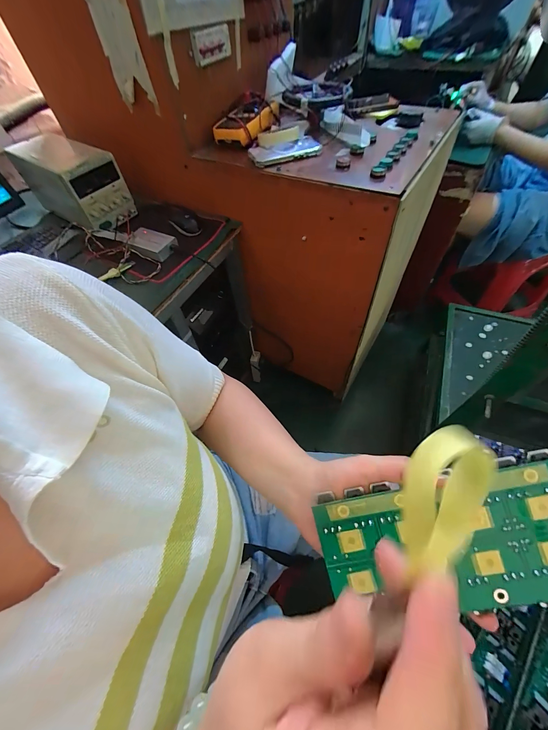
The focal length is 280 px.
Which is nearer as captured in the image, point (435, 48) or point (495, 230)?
point (495, 230)

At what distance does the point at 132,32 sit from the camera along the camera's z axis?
509mm

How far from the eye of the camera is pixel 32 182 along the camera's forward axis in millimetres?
711

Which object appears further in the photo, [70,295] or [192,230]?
[192,230]

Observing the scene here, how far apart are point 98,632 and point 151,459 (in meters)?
0.09

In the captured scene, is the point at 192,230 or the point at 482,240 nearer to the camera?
the point at 192,230

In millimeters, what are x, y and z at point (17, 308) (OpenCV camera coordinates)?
(-150, -33, 163)

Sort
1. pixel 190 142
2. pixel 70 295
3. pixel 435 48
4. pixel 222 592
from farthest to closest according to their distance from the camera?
pixel 435 48, pixel 190 142, pixel 222 592, pixel 70 295

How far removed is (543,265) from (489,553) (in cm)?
135.9

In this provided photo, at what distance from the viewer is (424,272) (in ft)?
3.83

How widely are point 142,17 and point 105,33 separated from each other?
122mm

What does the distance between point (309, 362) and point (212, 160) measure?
26.46 inches

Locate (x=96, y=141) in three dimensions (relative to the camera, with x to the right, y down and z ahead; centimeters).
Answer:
(-46.6, -58.8, 73.1)

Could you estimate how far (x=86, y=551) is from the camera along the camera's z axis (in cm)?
16.6

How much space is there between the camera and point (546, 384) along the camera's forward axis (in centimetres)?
42.8

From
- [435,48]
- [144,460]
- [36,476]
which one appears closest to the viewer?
[36,476]

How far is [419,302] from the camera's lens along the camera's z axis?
1.27m

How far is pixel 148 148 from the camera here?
2.231 feet

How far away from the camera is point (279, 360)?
3.696ft

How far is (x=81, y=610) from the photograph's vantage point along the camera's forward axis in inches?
6.04

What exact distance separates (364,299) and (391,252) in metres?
0.13

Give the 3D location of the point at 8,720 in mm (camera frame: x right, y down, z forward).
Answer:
(-121, 162, 127)

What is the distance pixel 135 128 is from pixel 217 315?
49.3 cm
